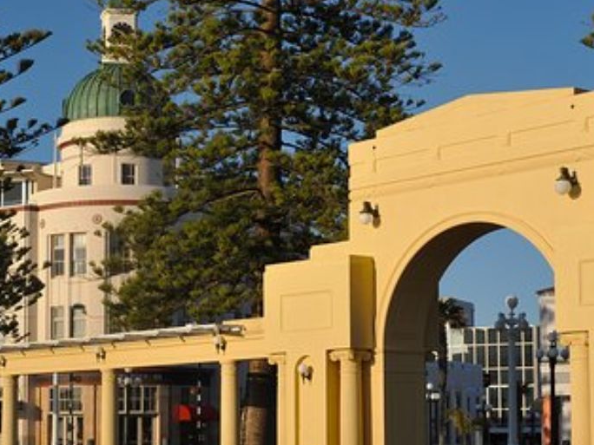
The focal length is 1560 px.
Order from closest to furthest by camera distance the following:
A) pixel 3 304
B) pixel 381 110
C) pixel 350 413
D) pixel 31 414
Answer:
pixel 350 413, pixel 381 110, pixel 3 304, pixel 31 414

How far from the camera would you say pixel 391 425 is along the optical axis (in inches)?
1093

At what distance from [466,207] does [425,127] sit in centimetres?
171

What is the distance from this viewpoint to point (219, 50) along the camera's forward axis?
3699 cm

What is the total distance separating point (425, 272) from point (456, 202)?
2.17 metres

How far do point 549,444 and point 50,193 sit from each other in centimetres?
2371

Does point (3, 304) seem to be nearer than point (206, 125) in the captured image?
No

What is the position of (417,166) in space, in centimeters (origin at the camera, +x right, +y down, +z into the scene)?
(205, -96, 2661)

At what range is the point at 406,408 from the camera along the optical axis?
2812 cm

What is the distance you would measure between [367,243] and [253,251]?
30.0 ft

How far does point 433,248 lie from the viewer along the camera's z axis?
1057 inches

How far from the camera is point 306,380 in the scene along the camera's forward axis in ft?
93.1

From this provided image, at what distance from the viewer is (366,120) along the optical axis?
121 ft

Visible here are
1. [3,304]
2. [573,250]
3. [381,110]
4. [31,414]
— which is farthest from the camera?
[31,414]

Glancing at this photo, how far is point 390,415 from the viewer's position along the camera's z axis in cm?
2777

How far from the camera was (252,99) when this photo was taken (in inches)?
1436

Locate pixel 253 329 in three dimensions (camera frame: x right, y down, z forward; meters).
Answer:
(-0.85, 2.07, 30.17)

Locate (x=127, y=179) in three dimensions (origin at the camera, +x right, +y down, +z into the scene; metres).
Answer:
(-7.35, -1.88, 67.32)

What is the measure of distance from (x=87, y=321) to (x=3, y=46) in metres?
20.0

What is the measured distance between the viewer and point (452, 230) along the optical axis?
26.1 metres

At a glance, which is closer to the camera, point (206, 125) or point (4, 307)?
point (206, 125)

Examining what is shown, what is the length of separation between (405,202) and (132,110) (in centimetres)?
1307

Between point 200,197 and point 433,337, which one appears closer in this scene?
point 433,337
